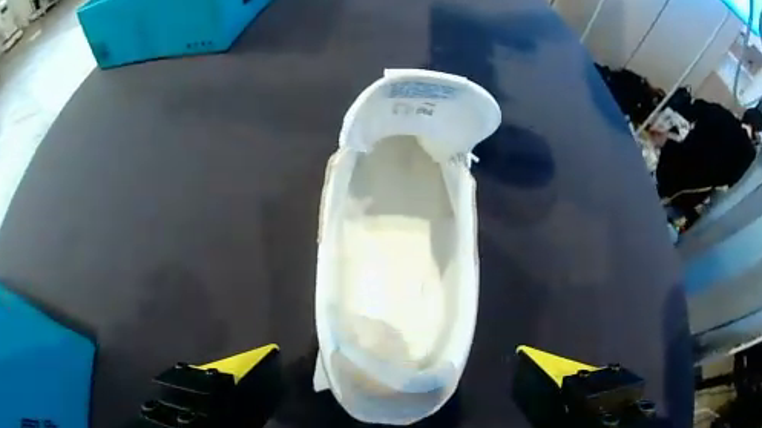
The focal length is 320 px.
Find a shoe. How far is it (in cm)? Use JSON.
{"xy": [399, 267], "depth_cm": 24.7}
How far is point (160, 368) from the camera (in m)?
0.189
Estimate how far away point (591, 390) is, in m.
0.063
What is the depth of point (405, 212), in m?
0.263
